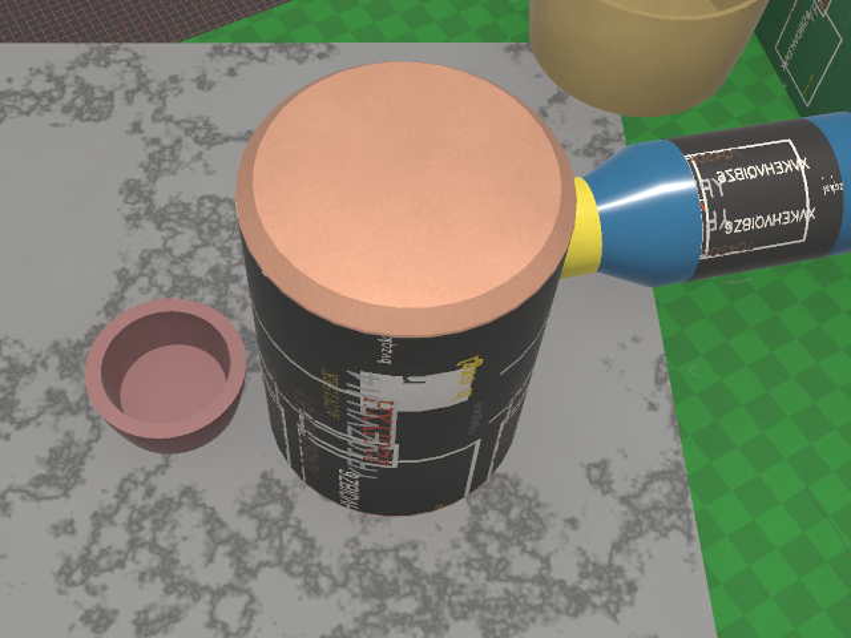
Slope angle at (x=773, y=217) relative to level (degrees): 51
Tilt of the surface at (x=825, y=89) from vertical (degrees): 0
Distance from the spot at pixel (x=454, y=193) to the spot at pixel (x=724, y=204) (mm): 121
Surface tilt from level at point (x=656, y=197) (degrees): 32
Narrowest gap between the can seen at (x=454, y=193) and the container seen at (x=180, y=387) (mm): 5
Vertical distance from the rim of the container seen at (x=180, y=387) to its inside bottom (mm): 15
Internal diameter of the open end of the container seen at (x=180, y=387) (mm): 36
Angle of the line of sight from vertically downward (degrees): 31
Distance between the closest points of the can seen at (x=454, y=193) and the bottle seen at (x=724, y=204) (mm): 22
